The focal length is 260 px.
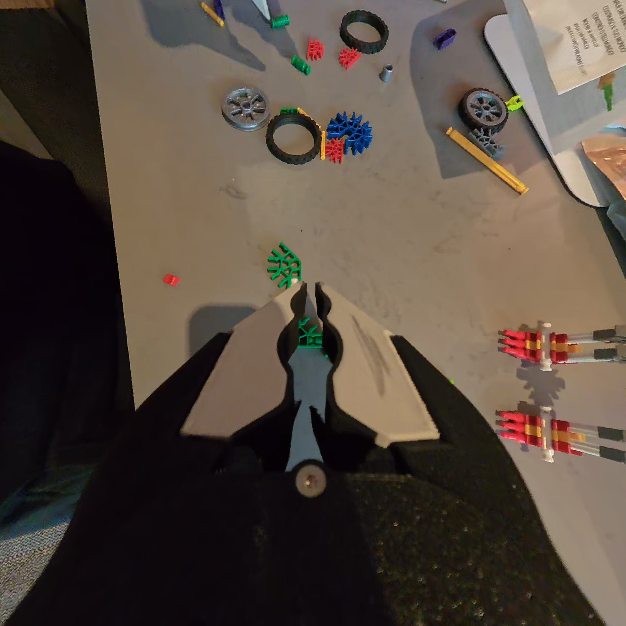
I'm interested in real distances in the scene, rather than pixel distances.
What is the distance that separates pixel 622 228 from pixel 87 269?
454 millimetres

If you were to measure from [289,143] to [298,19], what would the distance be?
0.138 meters

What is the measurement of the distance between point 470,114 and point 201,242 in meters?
0.258

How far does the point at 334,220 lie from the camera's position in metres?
0.204

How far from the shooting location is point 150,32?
22.2cm

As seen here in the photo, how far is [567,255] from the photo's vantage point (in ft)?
0.726

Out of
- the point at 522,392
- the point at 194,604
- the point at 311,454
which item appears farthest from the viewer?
the point at 522,392

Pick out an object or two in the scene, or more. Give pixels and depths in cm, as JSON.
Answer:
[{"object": "green connector", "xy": [309, 335], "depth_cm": 17.9}, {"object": "grey hub", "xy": [245, 108], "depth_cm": 21.4}, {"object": "black tyre", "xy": [293, 139], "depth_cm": 21.6}, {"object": "tyred wheel", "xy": [484, 110], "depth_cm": 23.8}, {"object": "yellow rod", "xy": [486, 161], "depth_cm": 22.8}]

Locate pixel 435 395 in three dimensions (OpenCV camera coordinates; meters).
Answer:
(0.034, 0.023, 0.074)

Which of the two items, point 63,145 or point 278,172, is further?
point 63,145

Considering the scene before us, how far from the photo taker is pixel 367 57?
244 mm

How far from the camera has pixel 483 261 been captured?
0.693 feet

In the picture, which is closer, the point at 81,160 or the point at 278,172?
the point at 278,172

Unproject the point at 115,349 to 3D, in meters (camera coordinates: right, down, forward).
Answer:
(-0.178, 0.032, 0.236)

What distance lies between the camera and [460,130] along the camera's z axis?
0.238 metres

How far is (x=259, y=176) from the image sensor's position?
0.673 ft

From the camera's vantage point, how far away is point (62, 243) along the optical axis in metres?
0.208

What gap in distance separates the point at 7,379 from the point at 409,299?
0.889ft
